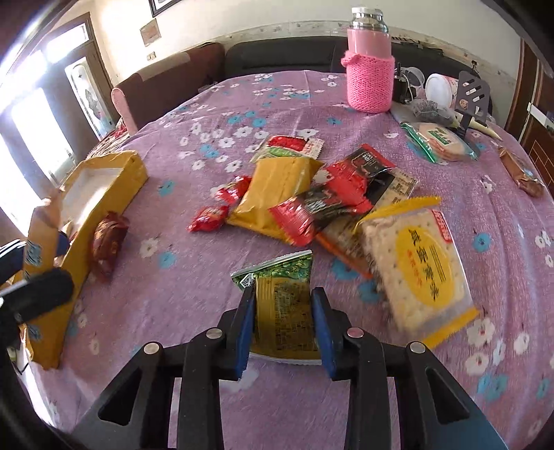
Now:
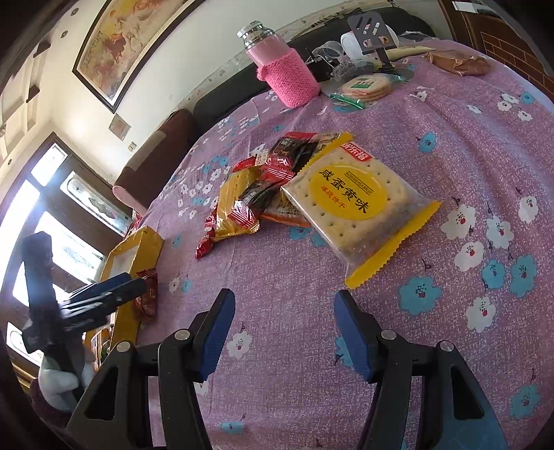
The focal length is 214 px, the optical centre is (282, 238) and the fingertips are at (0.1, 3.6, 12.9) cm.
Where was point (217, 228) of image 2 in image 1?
[238, 210]
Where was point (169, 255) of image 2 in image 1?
[150, 203]
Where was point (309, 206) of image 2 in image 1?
[388, 265]
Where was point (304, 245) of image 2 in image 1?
[349, 291]
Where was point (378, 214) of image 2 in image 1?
[443, 307]
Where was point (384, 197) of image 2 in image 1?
[451, 291]
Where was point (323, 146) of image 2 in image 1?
[399, 185]
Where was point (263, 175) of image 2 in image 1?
[333, 184]
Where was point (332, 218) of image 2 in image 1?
[407, 292]
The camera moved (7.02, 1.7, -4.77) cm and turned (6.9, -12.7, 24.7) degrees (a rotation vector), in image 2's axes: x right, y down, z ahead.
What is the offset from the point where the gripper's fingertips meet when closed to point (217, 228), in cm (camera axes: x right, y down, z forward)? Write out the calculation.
Same point in image 1: (238, 210)
Lens distortion: small
With the camera's turn undone = (238, 210) rotated by (-6.9, 12.7, -24.7) degrees = (283, 246)
Shift in x = 283 - 217 = 66 px
Pixels from centre = 283 - 282 = 1 px
Depth = (focal length * move right - pixels from centre * move ahead) / shift = (214 * 7.02 - 1 * (-4.77)) / 66 = (1502.28 - (-4.77)) / 66 = 1507.05 / 66 = 22.8 cm
Right of the camera ≈ -7.1 cm
Down from the camera ≈ -1.0 cm
From the fingertips = (right, down, depth) - fingertips = (-7.1, -1.0, 22.8) - (0.1, 3.6, 12.9) = (-7.2, -4.6, 9.9) cm
Between the fingers? no
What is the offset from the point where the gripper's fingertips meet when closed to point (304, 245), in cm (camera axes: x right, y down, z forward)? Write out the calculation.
Same point in image 1: (349, 291)
Lens distortion: small
With the camera's turn undone = (349, 291) rotated by (-6.9, 12.7, -24.7) degrees = (433, 277)
Shift in x = 433 - 304 = 129 px
Pixels from centre = 433 - 282 = 151 px
Depth = (focal length * move right - pixels from centre * move ahead) / shift = (214 * 7.02 - 151 * (-4.77)) / 129 = (1502.28 - (-720.27)) / 129 = 2222.55 / 129 = 17.2 cm
Right of the camera = (x - centre x) * depth / focal length = (304 - 282) * 17.2 / 214 = 1.8 cm
Down from the camera = (y - centre y) * depth / focal length = (245 - 238) * 17.2 / 214 = 0.6 cm
From the fingertips = (right, down, depth) - fingertips = (1.8, 0.6, 17.2) - (0.1, 3.6, 12.9) = (1.7, -3.0, 4.3) cm
Between the fingers? no
